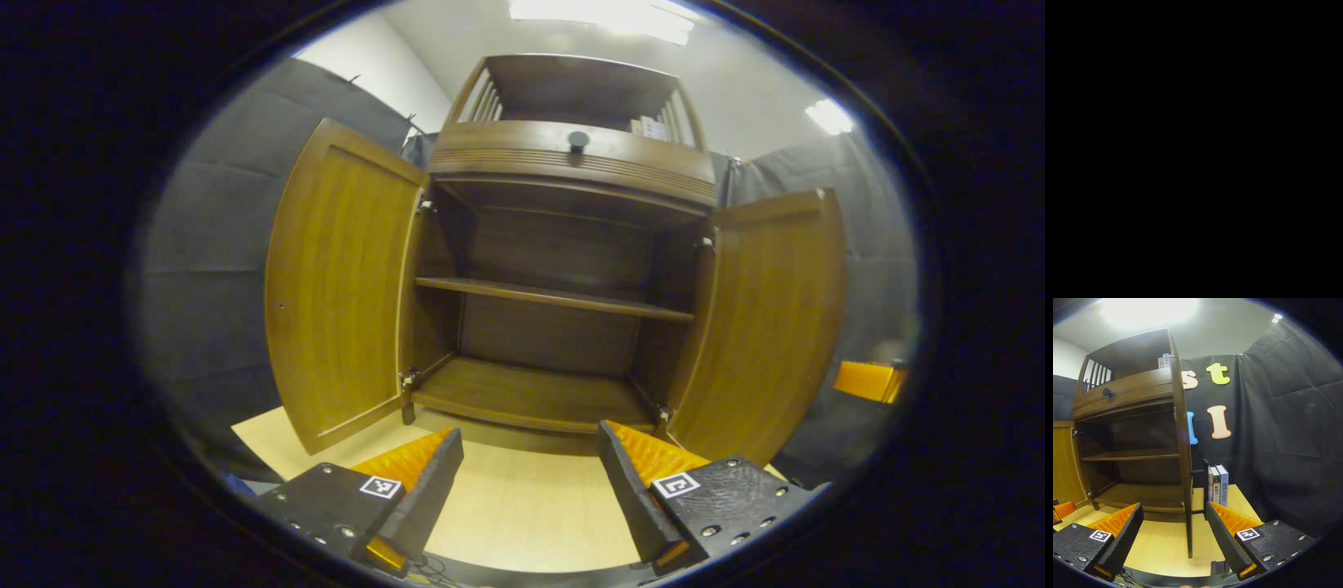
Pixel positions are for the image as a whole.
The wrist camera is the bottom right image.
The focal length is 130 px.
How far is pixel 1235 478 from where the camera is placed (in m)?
1.079

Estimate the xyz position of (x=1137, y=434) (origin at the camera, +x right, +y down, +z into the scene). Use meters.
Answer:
(-0.387, -0.069, 0.760)

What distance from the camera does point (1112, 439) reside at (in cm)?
75.4

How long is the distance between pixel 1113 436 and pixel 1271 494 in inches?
47.86

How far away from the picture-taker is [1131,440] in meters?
0.760

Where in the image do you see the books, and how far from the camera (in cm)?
[1217, 485], 54.6 cm

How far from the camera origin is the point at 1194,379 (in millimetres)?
1055

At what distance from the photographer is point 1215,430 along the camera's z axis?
1.074 metres

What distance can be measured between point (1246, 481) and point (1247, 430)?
504mm

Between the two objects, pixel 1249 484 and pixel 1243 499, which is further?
pixel 1249 484

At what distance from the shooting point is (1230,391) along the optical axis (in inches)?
41.37

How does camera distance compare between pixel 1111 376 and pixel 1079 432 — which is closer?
pixel 1079 432

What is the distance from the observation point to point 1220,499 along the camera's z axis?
21.31 inches

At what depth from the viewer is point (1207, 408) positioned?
106.7 centimetres

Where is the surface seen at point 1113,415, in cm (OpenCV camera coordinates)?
(-38.8, -15.3, 49.6)

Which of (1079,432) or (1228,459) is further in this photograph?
(1228,459)

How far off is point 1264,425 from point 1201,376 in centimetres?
73.7

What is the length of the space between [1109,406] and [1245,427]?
98.1 centimetres
